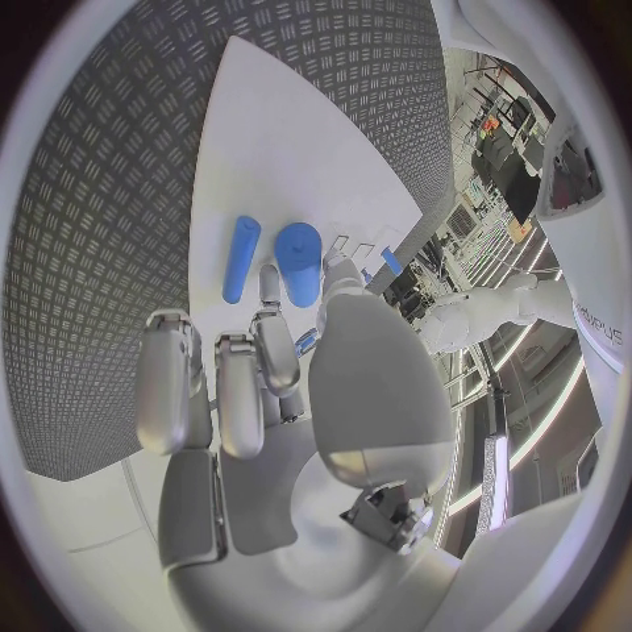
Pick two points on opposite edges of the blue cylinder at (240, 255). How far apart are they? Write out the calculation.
True size ≈ 4.7 cm
Edge pixels: (229, 301), (250, 217)
Size in the image = √((250 − 229)² + (301 − 217)²) = 87 px
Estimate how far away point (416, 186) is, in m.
0.198
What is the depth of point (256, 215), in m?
0.099
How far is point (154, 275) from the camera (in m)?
0.080
